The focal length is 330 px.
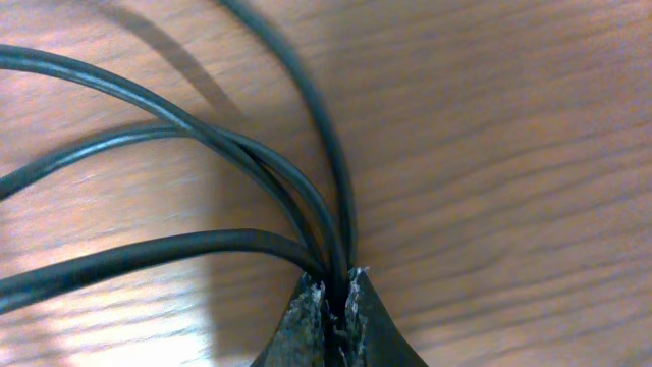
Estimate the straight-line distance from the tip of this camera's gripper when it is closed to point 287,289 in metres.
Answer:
0.011

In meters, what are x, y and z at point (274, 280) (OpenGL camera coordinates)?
(-0.014, -0.029, -0.097)

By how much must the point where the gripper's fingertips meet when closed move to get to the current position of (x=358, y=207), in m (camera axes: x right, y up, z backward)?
(0.011, 0.027, -0.004)

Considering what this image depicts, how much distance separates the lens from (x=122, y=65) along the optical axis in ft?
0.306

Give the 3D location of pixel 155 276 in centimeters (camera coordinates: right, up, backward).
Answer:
(-4.8, -2.7, -9.4)

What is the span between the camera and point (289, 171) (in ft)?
0.304

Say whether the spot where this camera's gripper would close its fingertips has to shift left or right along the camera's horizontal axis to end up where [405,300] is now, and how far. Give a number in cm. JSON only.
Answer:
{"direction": "right", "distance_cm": 2.5}

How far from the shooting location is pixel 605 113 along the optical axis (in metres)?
0.106

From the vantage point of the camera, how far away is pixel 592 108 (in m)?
0.105

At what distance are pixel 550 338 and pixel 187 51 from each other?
0.466 ft

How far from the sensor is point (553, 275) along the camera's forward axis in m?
0.104

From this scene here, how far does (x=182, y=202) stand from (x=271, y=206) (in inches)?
1.00

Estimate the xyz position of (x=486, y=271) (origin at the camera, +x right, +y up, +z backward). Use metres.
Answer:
(0.051, -0.028, -0.102)

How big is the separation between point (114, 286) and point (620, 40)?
17.3 cm

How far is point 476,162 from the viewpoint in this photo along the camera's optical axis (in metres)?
0.102

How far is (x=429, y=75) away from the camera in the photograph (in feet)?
0.330

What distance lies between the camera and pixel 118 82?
89 millimetres

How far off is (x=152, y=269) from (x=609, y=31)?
0.524 ft

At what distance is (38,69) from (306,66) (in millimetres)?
73

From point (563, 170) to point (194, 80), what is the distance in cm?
11.7

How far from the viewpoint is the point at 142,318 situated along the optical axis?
0.094 meters
